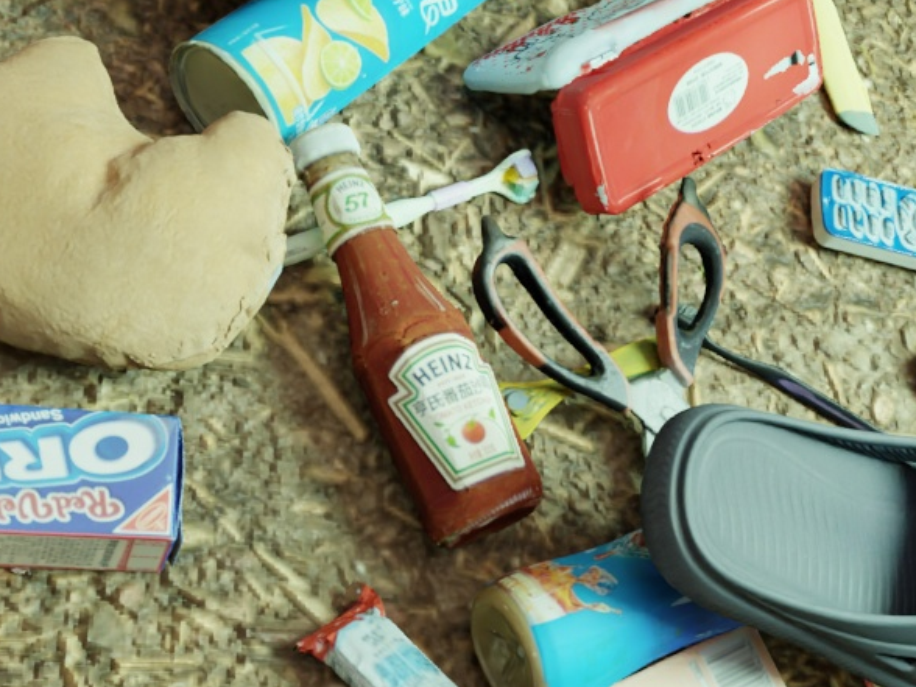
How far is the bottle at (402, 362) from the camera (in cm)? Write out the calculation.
Edge pixels: (310, 129), (493, 529)
Physical size ≈ 20.4 cm
Size in the image = √((493 − 310)² + (529 − 129)²) = 440 px
Focal length ≈ 1430 px
Distance from the camera = focal length × physical size ÷ size in the image = 1430 × 20.4 ÷ 440 = 66.3 cm
